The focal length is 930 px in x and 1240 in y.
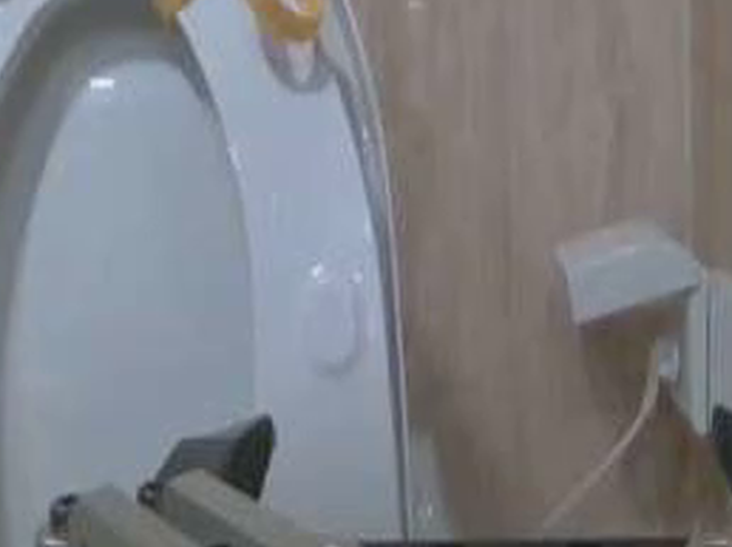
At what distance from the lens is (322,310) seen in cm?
56.5

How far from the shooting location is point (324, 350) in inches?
22.06

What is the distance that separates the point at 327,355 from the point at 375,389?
0.03 metres

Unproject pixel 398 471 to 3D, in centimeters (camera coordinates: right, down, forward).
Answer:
(2.1, 8.7, 55.3)

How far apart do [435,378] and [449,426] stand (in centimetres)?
3.9

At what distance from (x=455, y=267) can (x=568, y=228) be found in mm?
117

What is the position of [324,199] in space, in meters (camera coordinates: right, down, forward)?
(-0.025, -0.036, 0.579)

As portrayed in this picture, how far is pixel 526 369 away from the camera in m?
0.92

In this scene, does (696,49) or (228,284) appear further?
(696,49)

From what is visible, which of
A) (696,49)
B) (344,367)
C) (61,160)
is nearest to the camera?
(344,367)

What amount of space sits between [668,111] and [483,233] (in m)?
0.20

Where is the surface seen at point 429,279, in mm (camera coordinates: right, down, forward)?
(65, 3, 918)

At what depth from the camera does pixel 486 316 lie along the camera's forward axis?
3.009 ft

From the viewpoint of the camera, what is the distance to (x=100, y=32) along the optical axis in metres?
0.63

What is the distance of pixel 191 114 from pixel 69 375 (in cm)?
15.4

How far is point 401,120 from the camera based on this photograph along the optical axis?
0.90 m

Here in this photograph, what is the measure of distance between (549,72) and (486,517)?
13.33 inches

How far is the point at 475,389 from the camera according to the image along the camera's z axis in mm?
923

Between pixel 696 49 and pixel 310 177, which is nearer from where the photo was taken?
pixel 310 177

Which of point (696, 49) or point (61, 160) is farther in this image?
point (696, 49)

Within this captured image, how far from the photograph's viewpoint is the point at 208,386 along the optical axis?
0.64m

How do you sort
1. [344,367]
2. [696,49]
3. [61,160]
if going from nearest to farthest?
[344,367] → [61,160] → [696,49]

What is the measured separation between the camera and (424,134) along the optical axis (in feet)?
2.96
